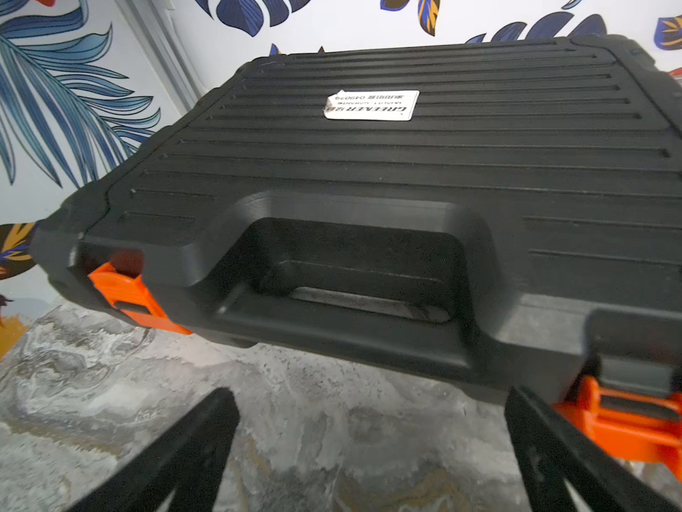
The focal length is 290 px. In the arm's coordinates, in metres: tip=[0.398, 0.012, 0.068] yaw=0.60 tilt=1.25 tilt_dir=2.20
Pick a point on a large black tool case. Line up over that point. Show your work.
Large black tool case: pixel (558, 212)
Spot straight below the gripper: (383, 446)
Offset right in the picture ≈ 0.076 m
Offset up in the picture ≈ 0.057 m
Picture right, in the arm's axes = (cos(yaw), sin(yaw)) = (cos(0.60), sin(0.60)) = (0.825, 0.565)
Picture up, in the arm's axes = (-sin(yaw), cos(yaw)) = (-0.565, 0.825)
Move = offset right * picture right + offset up * picture up = 0.076 * (0.825, 0.565) + 0.057 * (-0.565, 0.825) = (0.030, 0.090) m
Target = tip + move = (0.398, 0.012) + (0.030, 0.090) = (0.428, 0.102) m
Length of the move = sqrt(0.030^2 + 0.090^2) = 0.095 m
Lined up already (within 0.02 m)? 0.095 >= 0.02, so no
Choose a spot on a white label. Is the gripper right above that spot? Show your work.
White label: pixel (379, 105)
Spot straight below the gripper: (383, 446)
Offset right in the picture ≈ 0.009 m
Offset up in the picture ≈ 0.169 m
Picture right, in the arm's axes = (cos(yaw), sin(yaw)) = (cos(0.60), sin(0.60)) = (0.825, 0.565)
Picture up, in the arm's axes = (-sin(yaw), cos(yaw)) = (-0.565, 0.825)
Move = offset right * picture right + offset up * picture up = 0.009 * (0.825, 0.565) + 0.169 * (-0.565, 0.825) = (-0.088, 0.145) m
Target = tip + move = (0.398, 0.012) + (-0.088, 0.145) = (0.310, 0.157) m
Length of the move = sqrt((-0.088)^2 + 0.145^2) = 0.170 m
Lined up (within 0.02 m)? 0.170 >= 0.02, so no
